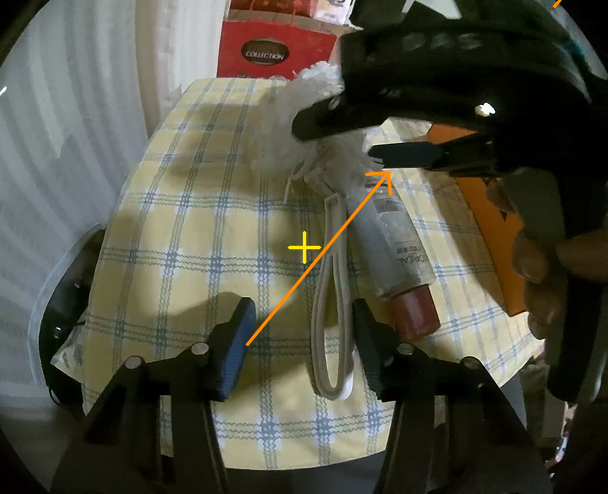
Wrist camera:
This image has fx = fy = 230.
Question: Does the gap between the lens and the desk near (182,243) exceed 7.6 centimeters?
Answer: Yes.

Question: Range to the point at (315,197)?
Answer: 17.6 centimeters.

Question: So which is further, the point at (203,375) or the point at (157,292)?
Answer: The point at (157,292).

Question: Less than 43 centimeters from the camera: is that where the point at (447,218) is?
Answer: Yes.

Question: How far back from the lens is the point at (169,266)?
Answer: 12.6 centimeters.

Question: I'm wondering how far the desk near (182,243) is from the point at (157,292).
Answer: 3.5 centimeters.

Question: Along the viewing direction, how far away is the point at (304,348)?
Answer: 12.0 centimeters.

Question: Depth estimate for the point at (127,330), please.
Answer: 10.1 centimeters.

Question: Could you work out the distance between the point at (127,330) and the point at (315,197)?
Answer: 15.8 centimeters.

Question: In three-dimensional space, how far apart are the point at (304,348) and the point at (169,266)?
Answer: 9.3 centimeters.

